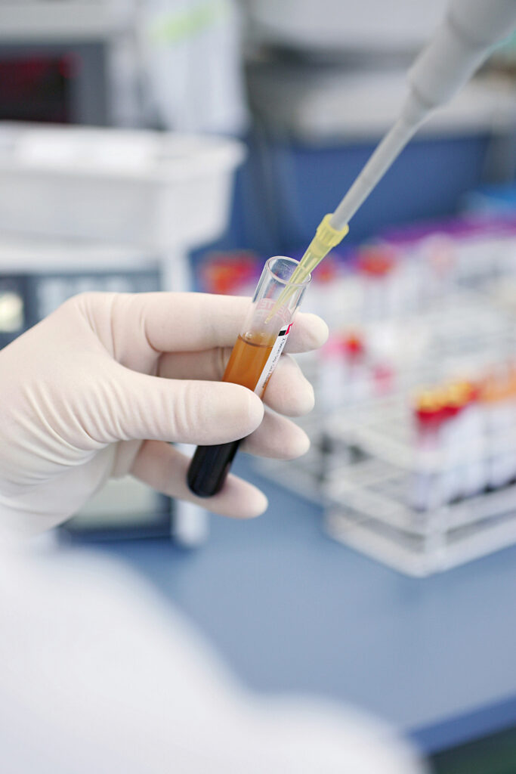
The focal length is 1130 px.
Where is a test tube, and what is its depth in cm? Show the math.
Position in the image: (251, 360)
Endpoints: (200, 494), (291, 258)
Apparent span = √((291 − 200)² + (494 − 258)²) = 253 px
Actual span ≈ 7.3 cm
Distance from the camera = focal length × actual span / apparent span = 1130 × 7.3 / 253 = 32.6 cm
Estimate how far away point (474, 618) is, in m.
0.451
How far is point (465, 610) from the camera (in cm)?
45.7
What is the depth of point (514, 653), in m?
0.429
